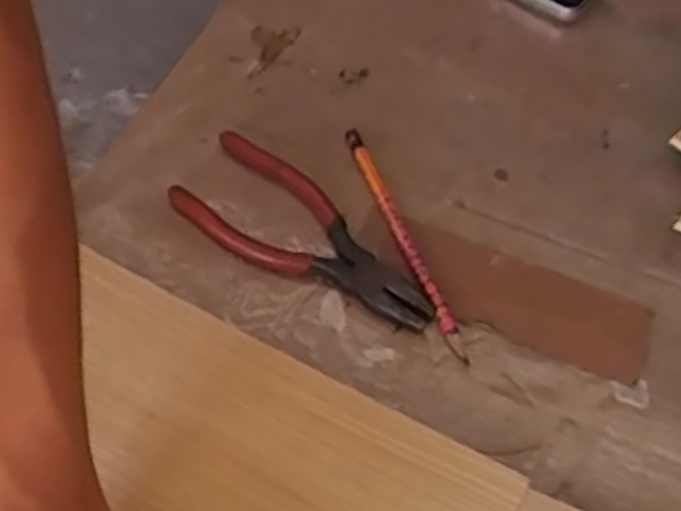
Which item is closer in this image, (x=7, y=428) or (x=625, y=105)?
(x=7, y=428)

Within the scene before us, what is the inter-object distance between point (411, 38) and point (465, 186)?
128 mm

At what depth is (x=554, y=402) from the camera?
409mm

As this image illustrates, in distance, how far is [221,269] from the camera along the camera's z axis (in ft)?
1.499

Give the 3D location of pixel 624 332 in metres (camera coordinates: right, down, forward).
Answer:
(0.146, 0.040, 0.427)

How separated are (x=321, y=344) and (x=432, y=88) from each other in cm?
18.8

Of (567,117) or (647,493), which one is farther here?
(567,117)

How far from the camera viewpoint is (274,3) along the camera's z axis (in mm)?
546

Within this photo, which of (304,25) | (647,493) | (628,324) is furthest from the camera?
(304,25)

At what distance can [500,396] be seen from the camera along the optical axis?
1.356 feet

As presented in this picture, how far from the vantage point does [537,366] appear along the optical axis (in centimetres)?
42.1

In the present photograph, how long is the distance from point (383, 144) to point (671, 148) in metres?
0.166

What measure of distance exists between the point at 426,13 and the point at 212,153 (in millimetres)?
184

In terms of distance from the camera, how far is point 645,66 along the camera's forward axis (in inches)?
21.66

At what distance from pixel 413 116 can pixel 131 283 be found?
0.652 feet

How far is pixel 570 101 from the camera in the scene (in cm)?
52.0

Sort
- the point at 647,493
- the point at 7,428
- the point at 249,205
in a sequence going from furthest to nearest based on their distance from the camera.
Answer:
the point at 249,205 → the point at 647,493 → the point at 7,428

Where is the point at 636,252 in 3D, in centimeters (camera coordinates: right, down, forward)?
(15.9, -0.2, 44.9)

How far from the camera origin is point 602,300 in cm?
43.7

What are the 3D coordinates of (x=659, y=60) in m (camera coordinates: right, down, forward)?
(0.210, -0.128, 0.555)

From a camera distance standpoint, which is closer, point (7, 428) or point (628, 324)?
point (7, 428)

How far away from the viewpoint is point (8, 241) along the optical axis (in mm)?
223

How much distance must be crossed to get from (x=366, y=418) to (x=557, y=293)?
0.125m
